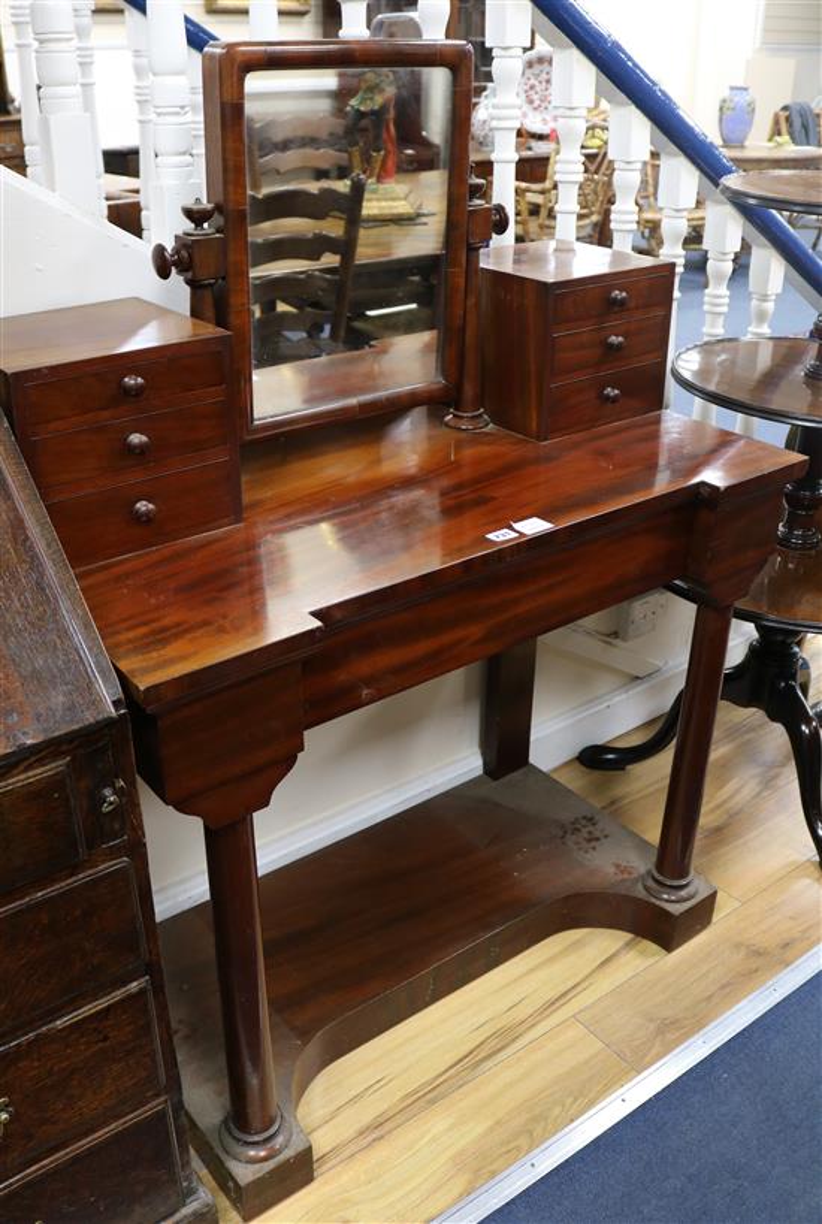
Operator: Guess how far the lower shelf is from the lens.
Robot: approx. 294 cm
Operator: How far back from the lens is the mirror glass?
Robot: approx. 250 cm
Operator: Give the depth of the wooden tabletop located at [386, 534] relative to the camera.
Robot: approx. 239 cm
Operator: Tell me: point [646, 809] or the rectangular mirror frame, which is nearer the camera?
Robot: the rectangular mirror frame
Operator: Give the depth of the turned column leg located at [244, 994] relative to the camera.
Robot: approx. 243 cm
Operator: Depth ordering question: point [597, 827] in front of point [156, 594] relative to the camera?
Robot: no
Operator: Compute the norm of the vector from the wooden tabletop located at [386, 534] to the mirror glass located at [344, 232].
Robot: approx. 45 cm
